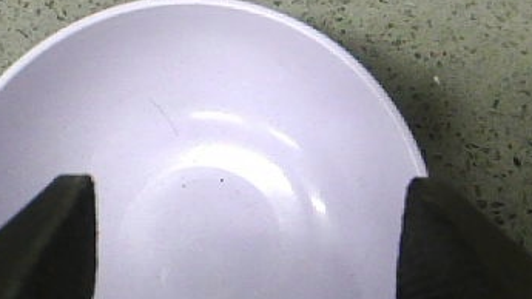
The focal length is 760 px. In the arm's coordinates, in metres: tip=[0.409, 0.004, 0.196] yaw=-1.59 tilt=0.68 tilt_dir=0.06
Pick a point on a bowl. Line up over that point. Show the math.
Bowl: at (252, 162)
Going straight down, the gripper lands at: (268, 258)
Offset right in the image ≈ -0.005 m
Offset up in the image ≈ 0.029 m
Image right, in the arm's axes = (cos(yaw), sin(yaw)) = (cos(-1.59), sin(-1.59)) = (-0.019, -1.000)
Image up, in the arm's axes = (-sin(yaw), cos(yaw)) = (1.000, -0.019)
Move = offset right × image right + offset up × image up = -0.005 × (-0.019, -1.000) + 0.029 × (1.000, -0.019) = (0.029, 0.004) m
Goal = tip + move = (0.409, 0.004) + (0.029, 0.004) = (0.438, 0.008) m
Length of the move = √(0.029² + 0.004²) = 0.029 m
Lined up already (within 0.02 m)? 0.029 ≥ 0.02, so no
